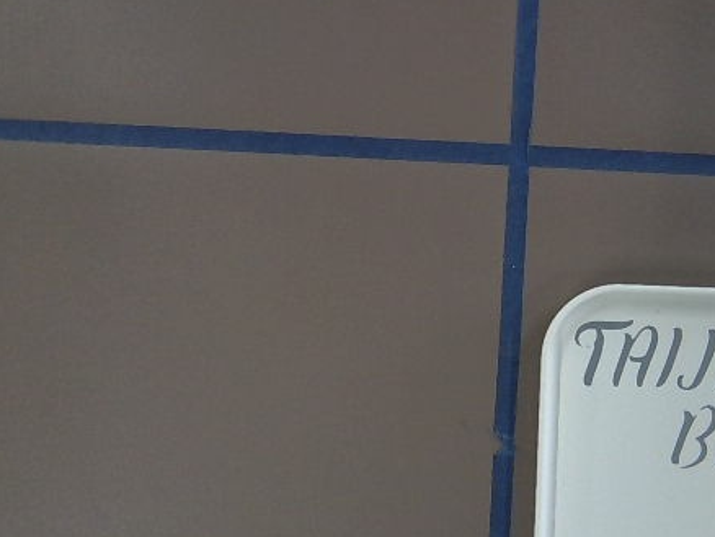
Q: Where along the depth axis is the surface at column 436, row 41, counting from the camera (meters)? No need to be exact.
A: Approximately 0.36 m
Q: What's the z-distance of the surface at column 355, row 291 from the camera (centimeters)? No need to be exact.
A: Approximately 36 cm
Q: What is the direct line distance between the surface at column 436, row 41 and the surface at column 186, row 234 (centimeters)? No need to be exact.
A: Approximately 15 cm
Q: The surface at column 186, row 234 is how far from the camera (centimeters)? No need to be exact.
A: Approximately 36 cm
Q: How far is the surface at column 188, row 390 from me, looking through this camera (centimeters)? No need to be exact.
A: Approximately 36 cm
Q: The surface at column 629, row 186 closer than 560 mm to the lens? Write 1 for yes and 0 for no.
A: 1
